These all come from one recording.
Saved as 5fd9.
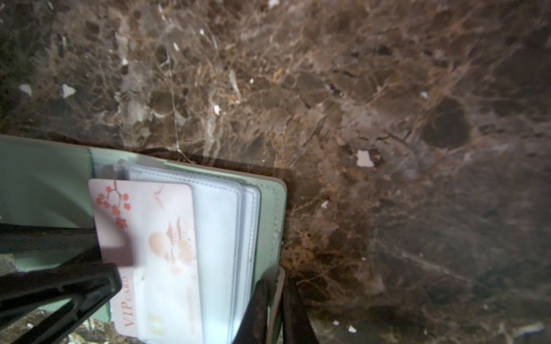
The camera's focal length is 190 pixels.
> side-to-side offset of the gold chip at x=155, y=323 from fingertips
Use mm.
64 mm to the left
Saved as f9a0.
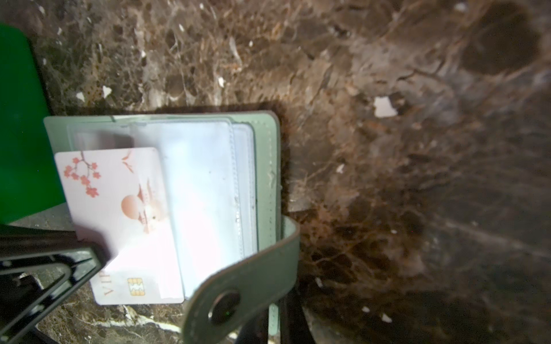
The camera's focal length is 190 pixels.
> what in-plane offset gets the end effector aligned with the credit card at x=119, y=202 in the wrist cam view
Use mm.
81 mm to the left, then 31 mm up
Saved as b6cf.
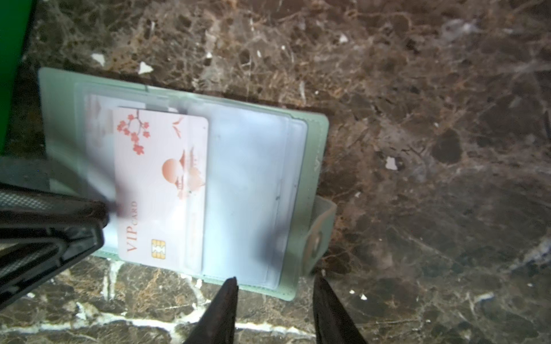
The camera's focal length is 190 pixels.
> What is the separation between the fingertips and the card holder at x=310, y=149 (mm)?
69 mm
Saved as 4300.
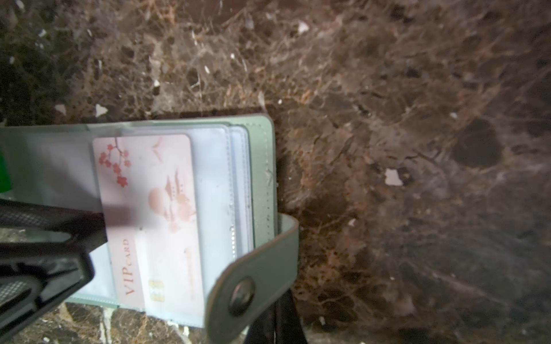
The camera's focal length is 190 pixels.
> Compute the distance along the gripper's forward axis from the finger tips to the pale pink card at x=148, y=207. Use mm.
19 mm
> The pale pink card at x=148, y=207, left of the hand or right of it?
Left
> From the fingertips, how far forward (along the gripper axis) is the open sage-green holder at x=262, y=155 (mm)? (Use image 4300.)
17 mm
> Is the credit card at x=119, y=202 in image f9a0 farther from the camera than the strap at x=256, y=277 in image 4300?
Yes
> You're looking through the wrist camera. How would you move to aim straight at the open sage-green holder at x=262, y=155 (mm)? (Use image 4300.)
3 mm to the left, then 58 mm up
